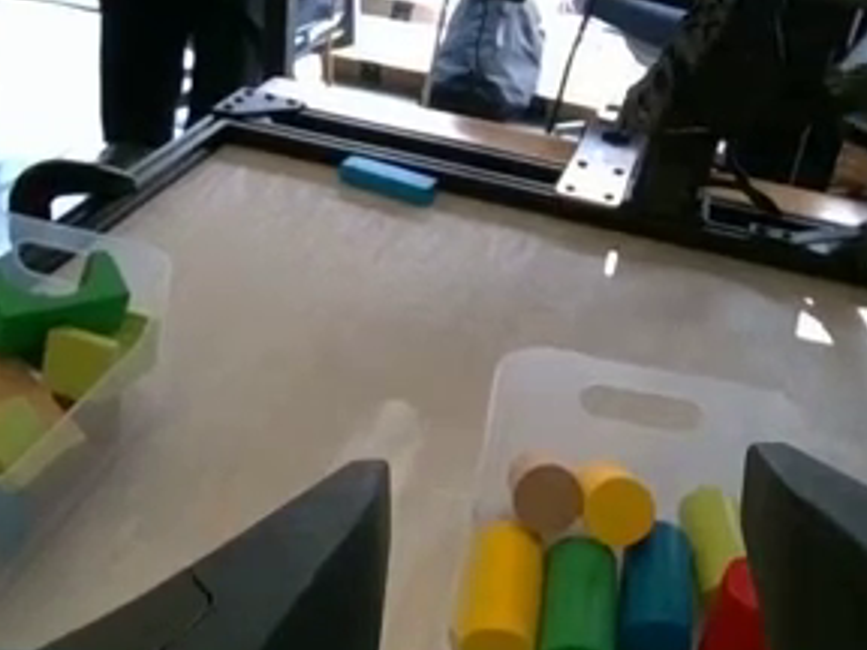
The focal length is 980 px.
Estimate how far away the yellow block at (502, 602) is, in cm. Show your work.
True size ≈ 3.1 cm
Edge pixels: (462, 598), (540, 606)
Apparent size = √((540 - 462)² + (606 - 598)²) = 78 px
Depth = focal length · true size / apparent size = 980 · 3.1 / 78 = 38.9 cm
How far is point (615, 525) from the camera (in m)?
0.406
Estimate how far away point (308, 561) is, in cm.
7.5
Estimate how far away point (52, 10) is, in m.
3.816
